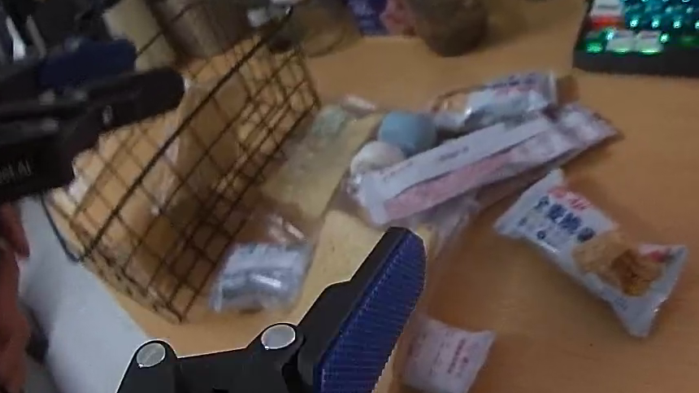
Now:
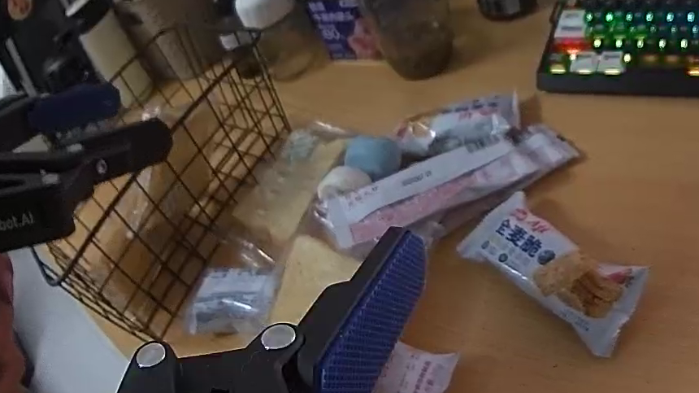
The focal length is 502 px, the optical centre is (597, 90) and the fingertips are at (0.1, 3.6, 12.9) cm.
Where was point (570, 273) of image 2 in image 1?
[610, 251]
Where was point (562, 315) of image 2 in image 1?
[600, 293]
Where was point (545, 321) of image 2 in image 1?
[583, 300]
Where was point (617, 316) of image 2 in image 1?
[655, 296]
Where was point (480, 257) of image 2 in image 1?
[517, 234]
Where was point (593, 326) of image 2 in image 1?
[631, 305]
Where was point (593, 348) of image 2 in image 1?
[630, 327]
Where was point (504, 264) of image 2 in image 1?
[542, 241]
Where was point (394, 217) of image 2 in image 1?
[429, 194]
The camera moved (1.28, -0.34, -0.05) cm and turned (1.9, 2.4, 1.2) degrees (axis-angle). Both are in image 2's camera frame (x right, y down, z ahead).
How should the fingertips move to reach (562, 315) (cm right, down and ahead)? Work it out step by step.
Match in image 1: (600, 293)
Lens distortion: too large to triangulate
Estimated depth: about 25.9 cm
Right of the camera: about -1.9 cm
Down from the camera: about 12.5 cm
From the fingertips = (right, down, depth) - fingertips = (-1.9, 12.5, 25.9) - (0.1, 3.6, 12.9) = (-2.0, 8.9, 13.0) cm
Between the fingers? no
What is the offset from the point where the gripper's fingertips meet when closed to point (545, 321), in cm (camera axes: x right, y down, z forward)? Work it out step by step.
Match in image 1: (583, 300)
Lens distortion: too large to triangulate
Estimated depth: about 27.4 cm
Right of the camera: about -3.1 cm
Down from the camera: about 13.7 cm
From the fingertips = (right, down, depth) - fingertips = (-3.1, 13.7, 27.4) - (0.1, 3.6, 12.9) = (-3.2, 10.1, 14.5) cm
Between the fingers? no
